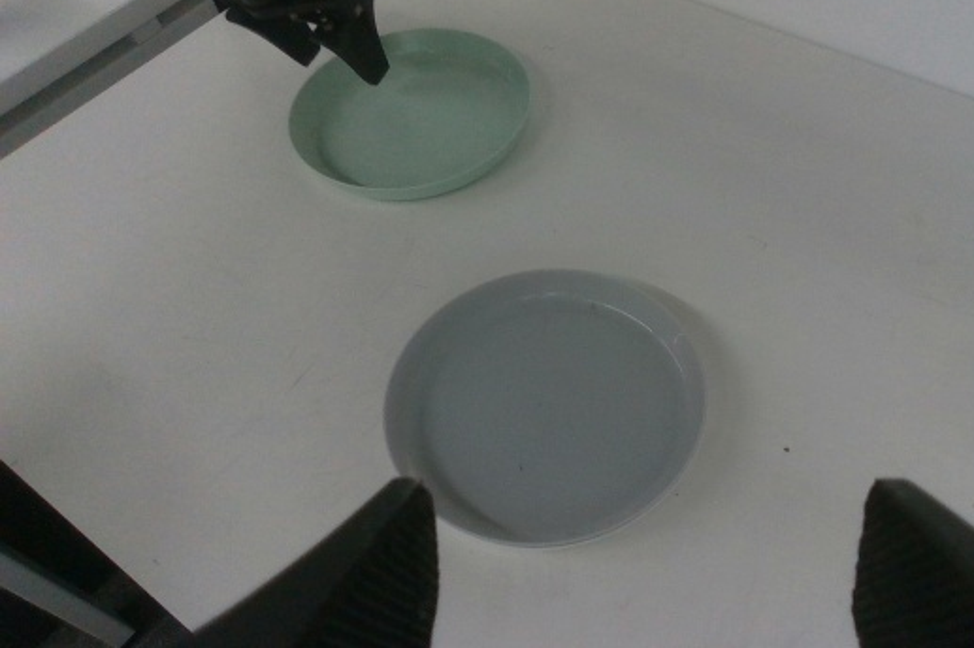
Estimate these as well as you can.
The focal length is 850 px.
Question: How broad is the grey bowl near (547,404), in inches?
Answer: 7.2

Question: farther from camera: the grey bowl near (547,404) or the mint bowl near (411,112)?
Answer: mint bowl

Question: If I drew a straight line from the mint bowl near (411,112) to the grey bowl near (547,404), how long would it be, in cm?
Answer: 29.3

